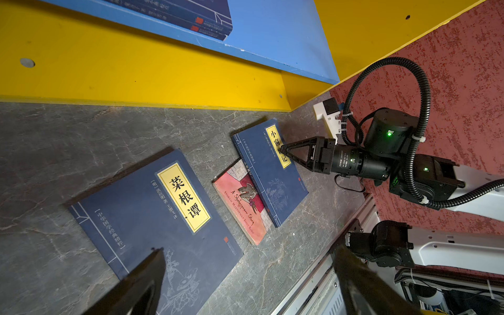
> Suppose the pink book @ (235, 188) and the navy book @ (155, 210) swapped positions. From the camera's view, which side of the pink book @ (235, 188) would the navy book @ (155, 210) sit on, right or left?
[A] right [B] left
[A]
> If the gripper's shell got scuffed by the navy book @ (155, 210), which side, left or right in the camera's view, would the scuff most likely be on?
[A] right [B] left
[B]
